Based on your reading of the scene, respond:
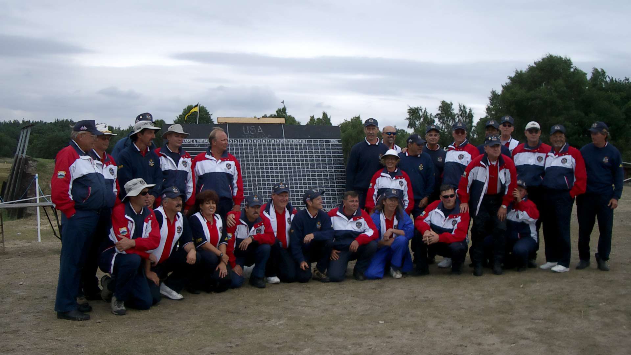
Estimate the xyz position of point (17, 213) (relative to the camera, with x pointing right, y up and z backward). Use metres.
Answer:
(-8.92, -1.07, -16.55)

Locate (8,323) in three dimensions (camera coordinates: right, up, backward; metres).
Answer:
(-2.72, -1.29, -4.89)

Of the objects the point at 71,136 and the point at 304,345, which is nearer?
the point at 304,345

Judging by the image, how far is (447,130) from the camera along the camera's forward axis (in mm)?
31703

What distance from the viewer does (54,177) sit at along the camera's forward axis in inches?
188

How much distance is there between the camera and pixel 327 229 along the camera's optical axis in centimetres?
666

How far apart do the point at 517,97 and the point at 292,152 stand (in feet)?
80.5

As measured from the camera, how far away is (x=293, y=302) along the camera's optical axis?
222 inches

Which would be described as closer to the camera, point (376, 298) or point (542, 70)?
point (376, 298)

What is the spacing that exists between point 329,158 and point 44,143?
98.4 ft

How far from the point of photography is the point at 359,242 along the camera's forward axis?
6.61 m

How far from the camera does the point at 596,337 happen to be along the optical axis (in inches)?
171

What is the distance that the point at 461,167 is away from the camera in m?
7.27

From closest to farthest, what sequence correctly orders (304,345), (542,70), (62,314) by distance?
(304,345), (62,314), (542,70)

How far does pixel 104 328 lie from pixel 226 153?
2.59 metres

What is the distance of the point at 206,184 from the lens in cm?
642

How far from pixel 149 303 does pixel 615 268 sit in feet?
18.2

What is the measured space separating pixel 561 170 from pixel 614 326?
254cm

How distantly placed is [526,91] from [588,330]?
28.9 meters

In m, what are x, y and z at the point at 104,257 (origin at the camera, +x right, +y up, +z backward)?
(-1.99, -0.75, -5.21)

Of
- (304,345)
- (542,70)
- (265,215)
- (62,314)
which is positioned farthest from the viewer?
(542,70)

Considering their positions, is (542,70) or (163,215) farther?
(542,70)

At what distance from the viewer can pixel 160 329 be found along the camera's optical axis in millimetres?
4664
